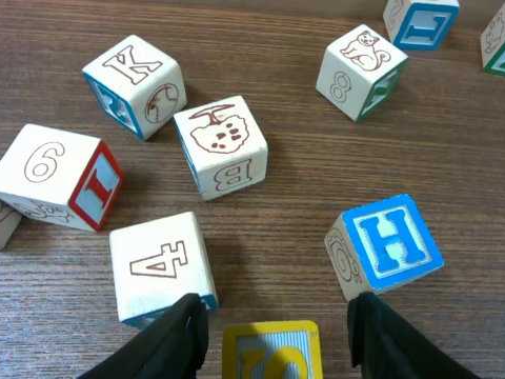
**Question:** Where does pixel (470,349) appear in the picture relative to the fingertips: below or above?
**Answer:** In the picture, pixel (470,349) is below the fingertips.

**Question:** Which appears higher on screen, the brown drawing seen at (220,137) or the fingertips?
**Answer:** In the shot, the brown drawing seen at (220,137) appears higher than the fingertips.

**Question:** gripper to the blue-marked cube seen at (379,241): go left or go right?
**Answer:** Pretty sure it's right.

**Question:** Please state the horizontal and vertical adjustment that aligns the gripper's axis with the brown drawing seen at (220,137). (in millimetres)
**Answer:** It's 24 millimetres to the left and 31 millimetres up in the gripper's frame.

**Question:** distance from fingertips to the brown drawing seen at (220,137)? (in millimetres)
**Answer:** Something like 72 millimetres.

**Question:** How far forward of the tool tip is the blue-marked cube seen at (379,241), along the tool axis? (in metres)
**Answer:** The blue-marked cube seen at (379,241): 0.031 metres.

